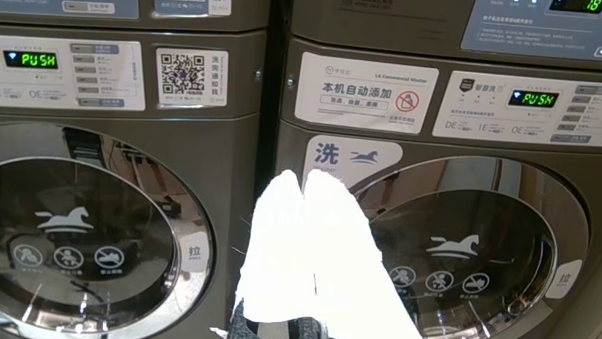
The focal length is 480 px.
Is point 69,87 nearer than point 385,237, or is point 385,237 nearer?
point 69,87

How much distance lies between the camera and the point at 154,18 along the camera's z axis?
634 mm

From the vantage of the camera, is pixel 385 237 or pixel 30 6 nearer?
pixel 30 6

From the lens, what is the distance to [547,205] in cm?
85.2

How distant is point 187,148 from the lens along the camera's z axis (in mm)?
759

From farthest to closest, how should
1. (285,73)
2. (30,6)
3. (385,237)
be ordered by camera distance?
(385,237), (285,73), (30,6)

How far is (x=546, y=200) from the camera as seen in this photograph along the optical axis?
84.7 centimetres

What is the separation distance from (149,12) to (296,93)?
23.1cm

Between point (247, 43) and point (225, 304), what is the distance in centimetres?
54.4

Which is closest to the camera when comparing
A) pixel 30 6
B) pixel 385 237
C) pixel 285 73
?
pixel 30 6

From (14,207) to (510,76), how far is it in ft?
2.652

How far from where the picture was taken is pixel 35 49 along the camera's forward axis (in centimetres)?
62.8

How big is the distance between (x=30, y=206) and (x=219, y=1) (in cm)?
47.7

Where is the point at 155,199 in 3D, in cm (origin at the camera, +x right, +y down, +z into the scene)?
(-25.1, 5.2, 80.8)

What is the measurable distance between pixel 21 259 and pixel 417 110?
74.6cm

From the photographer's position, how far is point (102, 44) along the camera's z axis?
2.095 ft

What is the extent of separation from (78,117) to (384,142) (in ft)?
1.511

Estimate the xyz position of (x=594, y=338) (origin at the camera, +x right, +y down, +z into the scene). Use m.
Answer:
(0.660, 0.383, 1.106)

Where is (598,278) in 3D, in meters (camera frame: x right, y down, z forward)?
(0.627, 0.232, 1.048)

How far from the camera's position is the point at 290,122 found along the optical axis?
747 millimetres

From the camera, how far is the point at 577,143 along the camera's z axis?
2.570 ft

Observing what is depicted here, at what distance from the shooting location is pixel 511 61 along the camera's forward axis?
2.258 feet
